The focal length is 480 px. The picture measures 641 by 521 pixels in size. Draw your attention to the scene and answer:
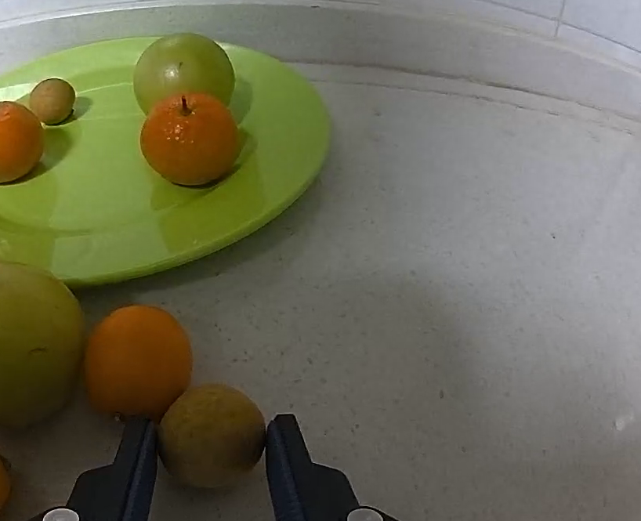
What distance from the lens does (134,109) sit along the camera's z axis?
242mm

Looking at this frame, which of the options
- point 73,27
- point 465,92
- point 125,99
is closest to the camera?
point 125,99

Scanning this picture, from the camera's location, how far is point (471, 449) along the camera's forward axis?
140 mm

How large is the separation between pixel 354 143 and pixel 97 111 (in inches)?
5.55

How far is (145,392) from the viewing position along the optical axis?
4.50 inches

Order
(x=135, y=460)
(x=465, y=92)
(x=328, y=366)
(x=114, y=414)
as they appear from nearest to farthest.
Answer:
1. (x=135, y=460)
2. (x=114, y=414)
3. (x=328, y=366)
4. (x=465, y=92)

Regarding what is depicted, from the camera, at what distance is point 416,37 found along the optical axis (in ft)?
1.018

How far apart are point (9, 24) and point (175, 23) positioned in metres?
0.120

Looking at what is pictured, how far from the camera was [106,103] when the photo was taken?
244mm

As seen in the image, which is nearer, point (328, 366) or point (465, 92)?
point (328, 366)

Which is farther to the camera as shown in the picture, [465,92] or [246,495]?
[465,92]

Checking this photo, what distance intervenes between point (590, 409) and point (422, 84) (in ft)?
0.781

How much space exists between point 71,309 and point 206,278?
0.198 ft

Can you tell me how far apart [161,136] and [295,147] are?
0.058 meters

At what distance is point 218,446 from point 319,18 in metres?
0.279

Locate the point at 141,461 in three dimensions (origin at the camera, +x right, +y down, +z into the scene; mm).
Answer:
(-37, 43, 91)

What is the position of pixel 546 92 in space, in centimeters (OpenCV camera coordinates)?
(18.9, -13.5, 34.6)

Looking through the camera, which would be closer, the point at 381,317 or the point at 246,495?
the point at 246,495

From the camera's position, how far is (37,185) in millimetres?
192

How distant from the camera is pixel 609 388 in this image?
0.164 metres

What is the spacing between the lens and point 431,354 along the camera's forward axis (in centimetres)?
16.3

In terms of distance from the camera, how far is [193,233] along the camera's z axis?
0.163m

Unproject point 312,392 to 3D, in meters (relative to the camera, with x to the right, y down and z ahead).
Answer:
(-0.002, 0.041, 0.147)
